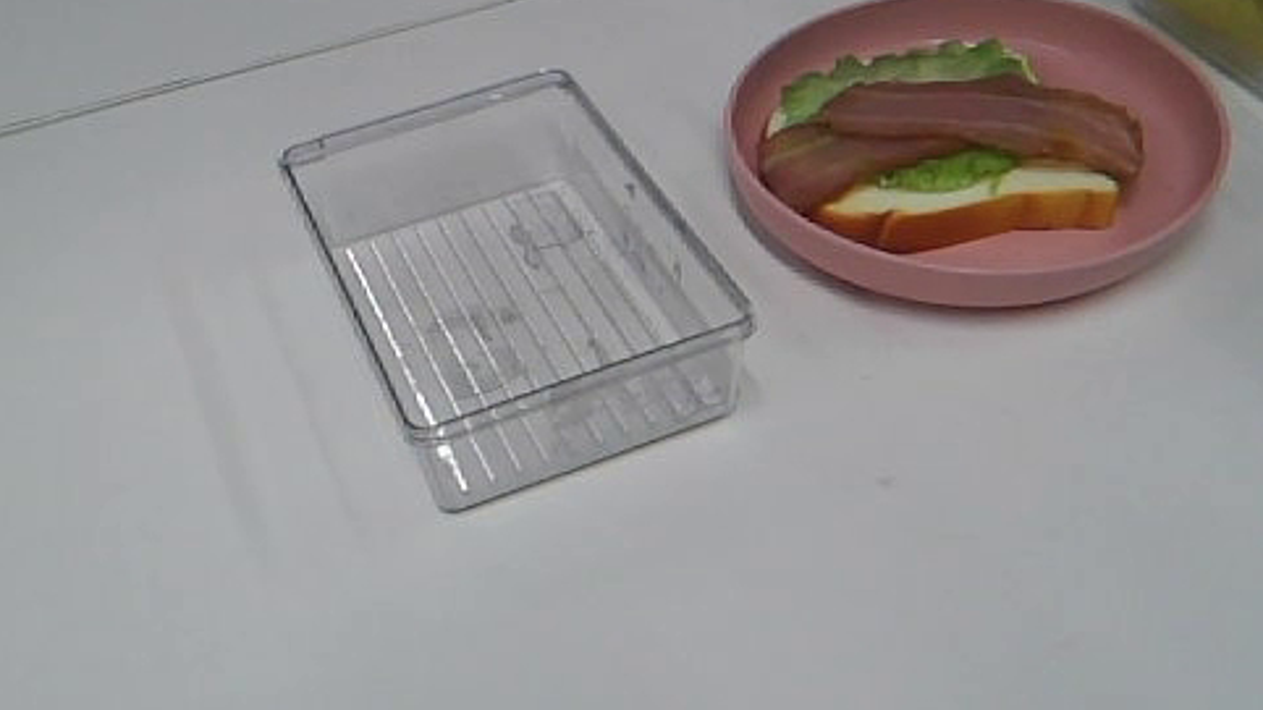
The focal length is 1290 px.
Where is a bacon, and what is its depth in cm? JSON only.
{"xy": [1004, 111], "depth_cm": 55.3}
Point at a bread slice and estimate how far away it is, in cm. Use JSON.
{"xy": [1038, 195], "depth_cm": 53.7}
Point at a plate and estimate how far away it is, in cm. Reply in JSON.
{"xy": [1091, 51], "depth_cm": 60.2}
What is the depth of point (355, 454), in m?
0.499
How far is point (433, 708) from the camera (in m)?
0.421
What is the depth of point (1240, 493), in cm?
45.6
